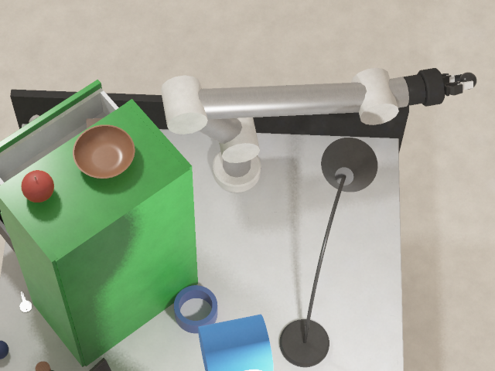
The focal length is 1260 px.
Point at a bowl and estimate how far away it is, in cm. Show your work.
Location: (104, 151)
Endpoints: (73, 151), (134, 151)
Apparent size = 134 - 73 = 61 px
Real size ~ 11.7 cm
Distance from the camera = focal length * real size / apparent size = 1260 * 11.7 / 61 = 241.7 cm
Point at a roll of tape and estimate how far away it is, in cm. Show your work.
Location: (192, 294)
Endpoints: (195, 285), (195, 333)
Apparent size = 333 - 285 = 48 px
Real size ~ 10.9 cm
Distance from the camera = focal length * real size / apparent size = 1260 * 10.9 / 48 = 286.1 cm
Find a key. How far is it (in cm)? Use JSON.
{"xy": [25, 304], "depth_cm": 290.4}
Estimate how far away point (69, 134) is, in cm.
259.6
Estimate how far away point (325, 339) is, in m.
2.86
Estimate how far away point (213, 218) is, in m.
3.02
